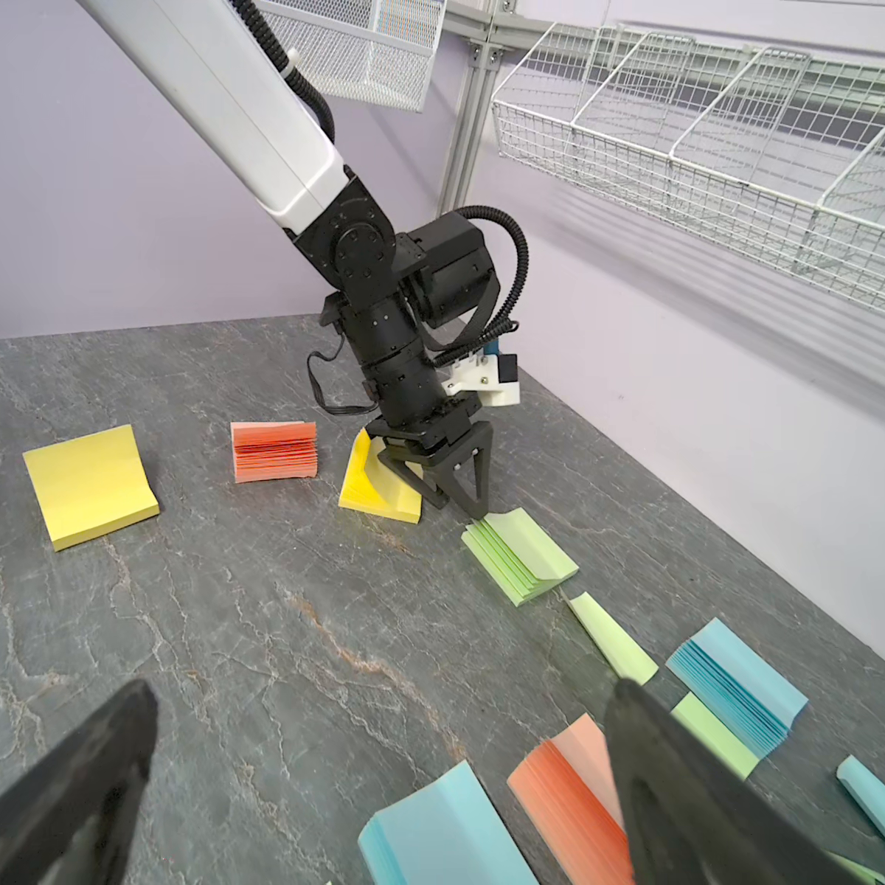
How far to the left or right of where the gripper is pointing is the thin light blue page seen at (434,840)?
Right by 3.0 cm
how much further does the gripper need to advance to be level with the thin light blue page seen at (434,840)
8.6 cm
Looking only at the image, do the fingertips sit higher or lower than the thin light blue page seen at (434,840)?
Higher
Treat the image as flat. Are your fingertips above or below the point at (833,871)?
Above
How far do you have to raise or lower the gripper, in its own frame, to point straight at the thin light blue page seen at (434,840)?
Down by 21.8 cm
